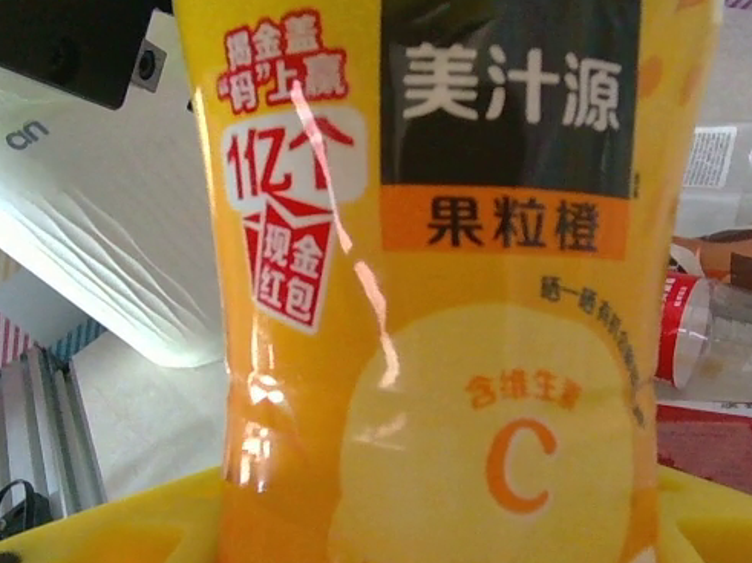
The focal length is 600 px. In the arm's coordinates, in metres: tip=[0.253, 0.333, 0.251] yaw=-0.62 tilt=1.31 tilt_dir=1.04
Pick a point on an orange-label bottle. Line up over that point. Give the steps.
Orange-label bottle: pixel (443, 352)
Going straight down, the gripper lands at: (428, 487)
Gap right in the picture: about 0.017 m
Gap up in the picture: about -0.011 m (measured in the arm's xy plane; from this camera angle, the point appears above the landing spot)
Picture right, in the arm's axes = (cos(yaw), sin(yaw)) = (cos(-0.62), sin(-0.62)) = (0.814, -0.581)
Picture up, in the arm's axes = (-sin(yaw), cos(yaw)) = (0.581, 0.814)
Move = gap right * picture right + gap up * picture up = 0.017 * (0.814, -0.581) + (-0.011) * (0.581, 0.814) = (0.007, -0.019) m
Goal = tip + move = (0.253, 0.333) + (0.007, -0.019) = (0.260, 0.314) m
Length of the move = sqrt(0.007^2 + (-0.019)^2) = 0.02025 m
Lined up to begin with (within 0.02 m)? 0.02025 >= 0.02, so no
